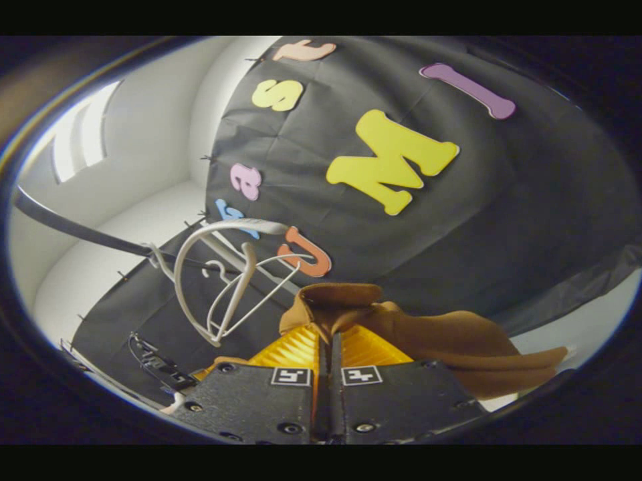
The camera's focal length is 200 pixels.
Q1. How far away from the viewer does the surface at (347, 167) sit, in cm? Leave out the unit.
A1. 60.1

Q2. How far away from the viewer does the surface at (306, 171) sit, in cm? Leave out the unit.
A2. 68.9

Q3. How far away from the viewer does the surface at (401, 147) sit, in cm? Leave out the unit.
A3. 46.6

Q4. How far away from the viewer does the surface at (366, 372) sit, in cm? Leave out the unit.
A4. 6.4

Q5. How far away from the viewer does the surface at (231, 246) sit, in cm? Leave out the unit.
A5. 138.4

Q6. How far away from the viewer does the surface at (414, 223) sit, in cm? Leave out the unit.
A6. 59.9

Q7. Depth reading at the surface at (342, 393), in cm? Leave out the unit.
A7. 5.2

